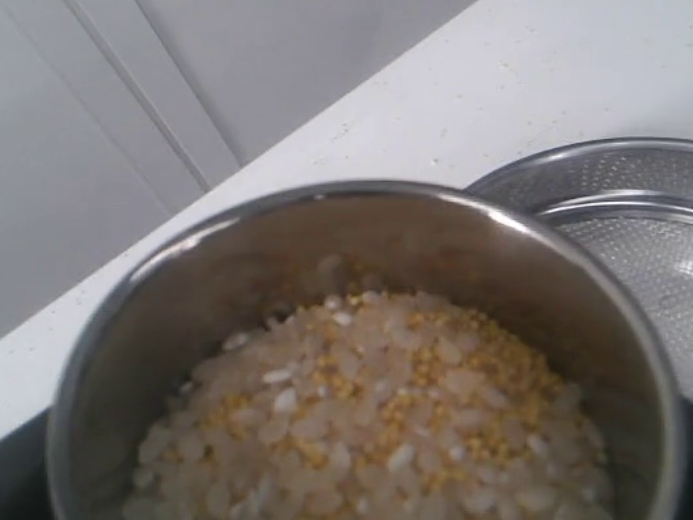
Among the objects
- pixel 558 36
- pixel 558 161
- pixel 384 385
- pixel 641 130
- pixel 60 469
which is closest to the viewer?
pixel 60 469

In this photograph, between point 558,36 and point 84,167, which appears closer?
point 558,36

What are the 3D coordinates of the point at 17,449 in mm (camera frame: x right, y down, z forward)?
(-36, 20, 73)

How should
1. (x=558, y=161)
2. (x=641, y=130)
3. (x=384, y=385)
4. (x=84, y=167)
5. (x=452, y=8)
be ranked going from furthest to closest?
(x=452, y=8)
(x=84, y=167)
(x=641, y=130)
(x=558, y=161)
(x=384, y=385)

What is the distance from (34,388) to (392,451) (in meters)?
0.343

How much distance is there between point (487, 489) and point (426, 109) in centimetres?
36.4

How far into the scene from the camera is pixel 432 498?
0.071m

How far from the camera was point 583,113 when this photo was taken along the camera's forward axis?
0.371 meters

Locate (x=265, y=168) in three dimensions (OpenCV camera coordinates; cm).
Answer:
(-5.3, -6.0, 42.0)

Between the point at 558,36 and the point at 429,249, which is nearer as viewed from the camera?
the point at 429,249

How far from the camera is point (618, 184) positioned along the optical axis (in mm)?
304

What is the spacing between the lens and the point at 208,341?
0.343ft

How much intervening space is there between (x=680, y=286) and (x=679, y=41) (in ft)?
0.583

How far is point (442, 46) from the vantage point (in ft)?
1.460

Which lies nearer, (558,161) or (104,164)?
(558,161)

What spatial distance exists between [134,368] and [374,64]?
990 mm

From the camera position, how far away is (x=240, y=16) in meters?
0.833

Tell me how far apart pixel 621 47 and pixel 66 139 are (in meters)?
0.663

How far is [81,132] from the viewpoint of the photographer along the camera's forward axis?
810mm

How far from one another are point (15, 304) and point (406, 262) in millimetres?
933

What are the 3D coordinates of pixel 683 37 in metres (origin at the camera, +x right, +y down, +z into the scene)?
(0.204, -0.135, 0.382)

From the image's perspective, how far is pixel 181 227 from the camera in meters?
0.407

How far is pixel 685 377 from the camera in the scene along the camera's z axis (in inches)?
10.66
